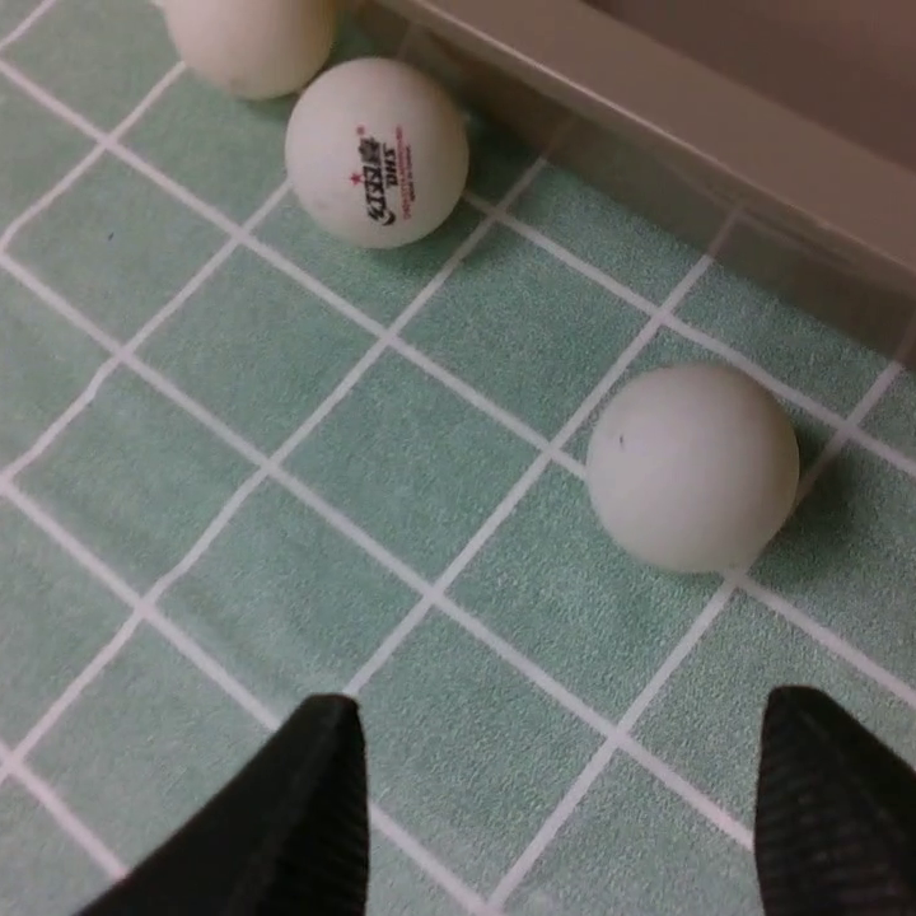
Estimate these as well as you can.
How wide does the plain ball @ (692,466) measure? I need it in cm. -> 3.9cm wide.
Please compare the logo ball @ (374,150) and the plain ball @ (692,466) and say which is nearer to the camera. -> The plain ball, I think.
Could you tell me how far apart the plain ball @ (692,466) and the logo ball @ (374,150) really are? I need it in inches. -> About 3.8in apart.
